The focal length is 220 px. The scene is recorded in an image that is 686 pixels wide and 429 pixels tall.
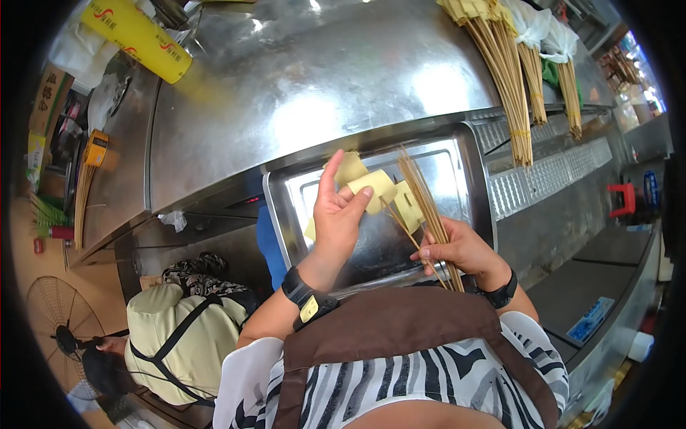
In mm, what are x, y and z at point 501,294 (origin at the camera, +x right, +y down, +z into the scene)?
(244, 136, 260)

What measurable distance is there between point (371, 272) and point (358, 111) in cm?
28.8

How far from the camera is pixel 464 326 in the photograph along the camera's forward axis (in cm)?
18.7

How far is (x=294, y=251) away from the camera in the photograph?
383 millimetres

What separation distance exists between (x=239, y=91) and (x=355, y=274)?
15.86 inches

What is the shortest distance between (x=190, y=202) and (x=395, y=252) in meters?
0.447

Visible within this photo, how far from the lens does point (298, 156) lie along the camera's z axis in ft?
1.310

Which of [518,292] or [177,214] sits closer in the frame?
[518,292]

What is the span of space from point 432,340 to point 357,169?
291 mm

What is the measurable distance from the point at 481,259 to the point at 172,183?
54.3cm

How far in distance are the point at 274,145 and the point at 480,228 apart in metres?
0.396

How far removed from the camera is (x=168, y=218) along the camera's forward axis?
15.69 inches

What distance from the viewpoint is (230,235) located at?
1078 mm

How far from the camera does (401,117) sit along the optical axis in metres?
0.288

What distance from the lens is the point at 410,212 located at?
0.372m

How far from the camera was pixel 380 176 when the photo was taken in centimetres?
30.2

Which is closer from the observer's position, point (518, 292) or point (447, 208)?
point (518, 292)

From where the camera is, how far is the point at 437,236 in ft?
0.972

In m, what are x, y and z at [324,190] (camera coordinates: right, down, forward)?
(-0.027, -0.023, 0.289)

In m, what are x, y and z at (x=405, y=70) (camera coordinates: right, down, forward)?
(0.098, -0.221, 0.294)
